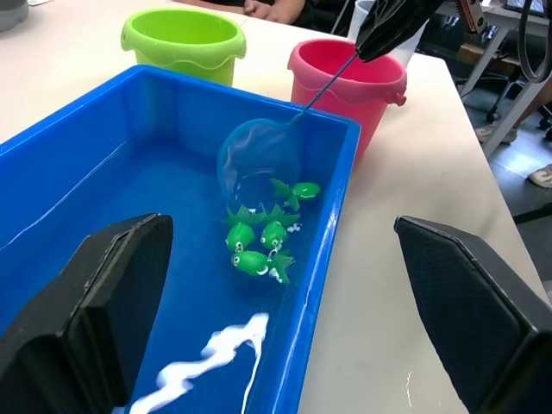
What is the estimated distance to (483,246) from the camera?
0.07m

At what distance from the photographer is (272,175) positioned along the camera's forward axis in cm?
25.8

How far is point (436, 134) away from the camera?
16.51 inches

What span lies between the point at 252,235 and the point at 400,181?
0.19 m

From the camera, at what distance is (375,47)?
0.826 ft

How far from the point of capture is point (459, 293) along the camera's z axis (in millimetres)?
70

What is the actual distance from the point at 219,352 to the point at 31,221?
0.14 meters

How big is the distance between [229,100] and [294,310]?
0.18 meters

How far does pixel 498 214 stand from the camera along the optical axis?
0.32m

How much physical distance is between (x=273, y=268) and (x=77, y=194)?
0.15 metres

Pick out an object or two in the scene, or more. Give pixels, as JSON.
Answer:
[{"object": "net", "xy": [260, 155]}]

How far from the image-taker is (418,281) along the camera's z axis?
0.09 m

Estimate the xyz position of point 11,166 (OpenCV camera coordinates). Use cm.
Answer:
(-14.2, -2.2, 17.9)

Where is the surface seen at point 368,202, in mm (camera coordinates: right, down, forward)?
(83, -5, 304)

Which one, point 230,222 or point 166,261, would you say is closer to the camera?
point 166,261

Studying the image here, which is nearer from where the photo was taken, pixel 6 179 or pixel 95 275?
pixel 95 275

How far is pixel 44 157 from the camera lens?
19.7 centimetres
